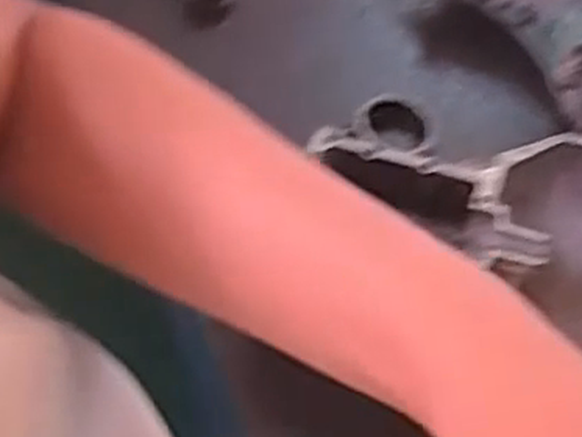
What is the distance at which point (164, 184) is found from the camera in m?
0.315

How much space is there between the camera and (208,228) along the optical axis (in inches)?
12.09

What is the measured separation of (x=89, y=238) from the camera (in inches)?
13.99

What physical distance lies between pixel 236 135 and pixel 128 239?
2.36 inches

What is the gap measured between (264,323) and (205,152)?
59 millimetres

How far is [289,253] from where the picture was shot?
0.916 feet

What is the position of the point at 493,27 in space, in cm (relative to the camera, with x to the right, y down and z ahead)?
(22.5, -21.2, 102.9)

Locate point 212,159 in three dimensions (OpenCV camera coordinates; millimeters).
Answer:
(-25, -19, 304)

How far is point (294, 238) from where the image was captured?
27.7 centimetres

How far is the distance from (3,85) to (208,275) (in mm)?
114

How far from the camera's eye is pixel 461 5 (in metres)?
1.037

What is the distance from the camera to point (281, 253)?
282 millimetres

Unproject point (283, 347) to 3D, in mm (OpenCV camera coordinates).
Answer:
(-3, 40, 299)

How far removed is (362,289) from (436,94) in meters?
0.856

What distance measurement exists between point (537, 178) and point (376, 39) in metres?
0.330

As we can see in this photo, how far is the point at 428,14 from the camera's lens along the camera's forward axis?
1.068 m

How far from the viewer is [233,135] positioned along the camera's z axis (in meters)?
0.314

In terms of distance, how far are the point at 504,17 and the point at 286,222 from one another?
31.67 inches
